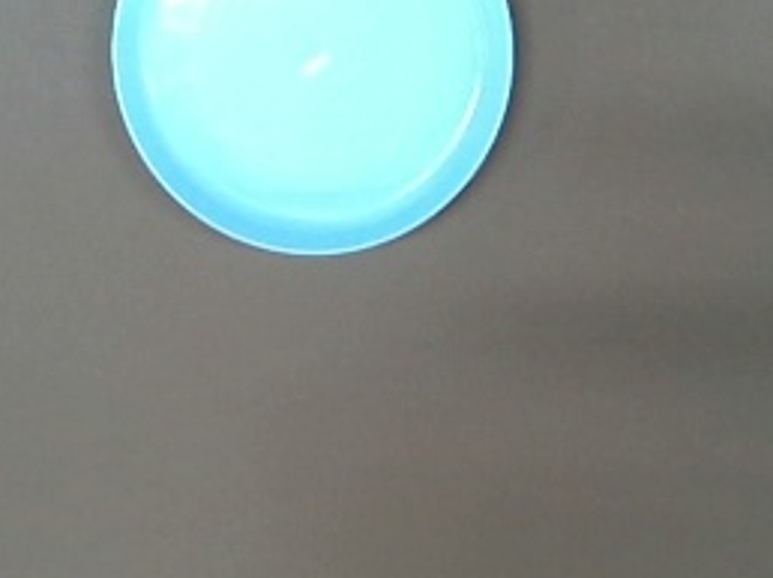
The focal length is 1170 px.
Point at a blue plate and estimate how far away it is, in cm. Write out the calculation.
Pixel: (313, 49)
Edge pixels: (115, 52), (510, 52)
Size in the image = 510 - 115 = 395 px
True size ≈ 18.3 cm
Distance = focal length × true size / size in the image = 1170 × 18.3 / 395 = 54.2 cm
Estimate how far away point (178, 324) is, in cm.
57.7
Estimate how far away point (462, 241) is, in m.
0.569
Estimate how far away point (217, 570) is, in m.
0.600
